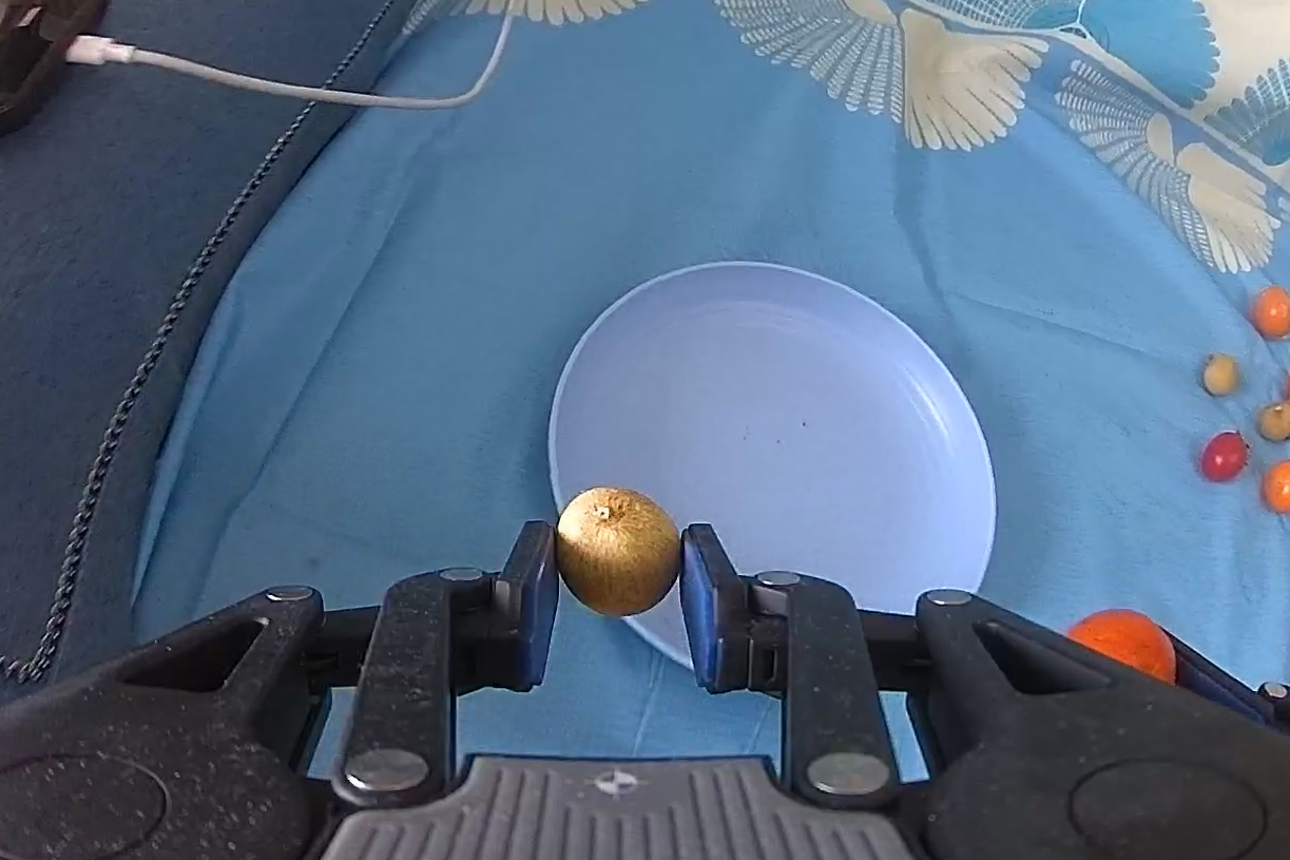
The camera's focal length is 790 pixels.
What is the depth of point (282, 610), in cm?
8.8
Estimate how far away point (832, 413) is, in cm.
34.3
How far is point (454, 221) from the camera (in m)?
0.368
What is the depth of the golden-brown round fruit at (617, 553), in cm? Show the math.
Real size ≈ 2.2 cm
Edge pixels: (613, 615), (622, 489)
Size in pixels = √((622 − 613)² + (615 − 489)²) = 126 px
Distance from the camera = focal length × real size ÷ size in pixels = 790 × 2.2 ÷ 126 = 13.8 cm
